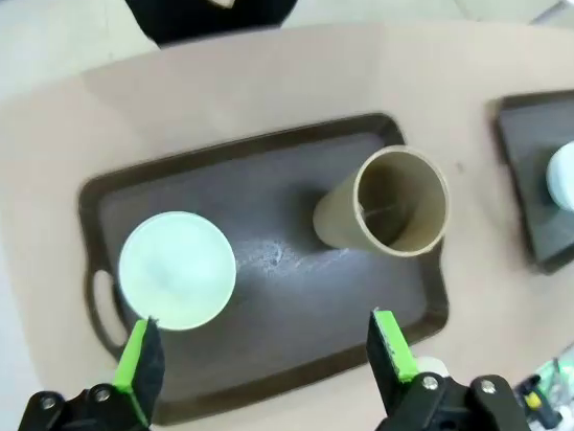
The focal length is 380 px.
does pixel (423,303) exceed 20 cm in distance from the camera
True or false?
true
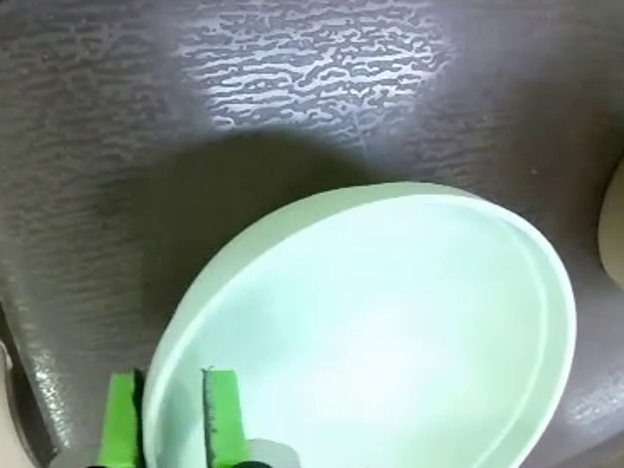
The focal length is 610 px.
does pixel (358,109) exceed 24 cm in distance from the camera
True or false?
false
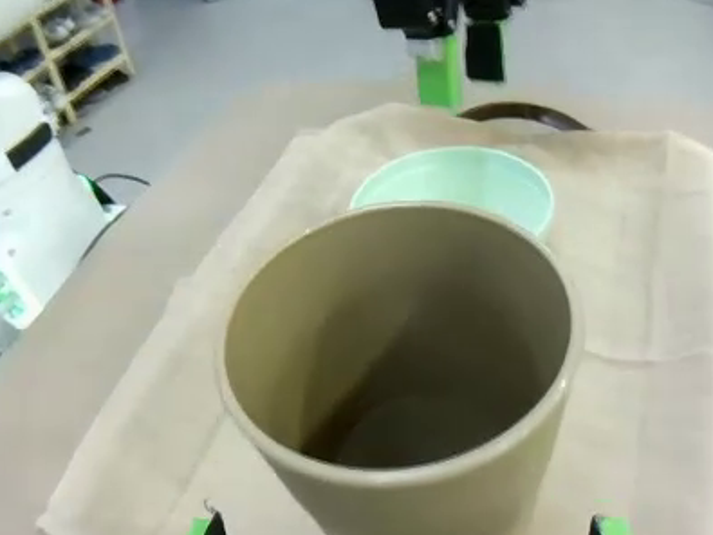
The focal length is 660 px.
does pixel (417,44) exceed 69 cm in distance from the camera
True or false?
false
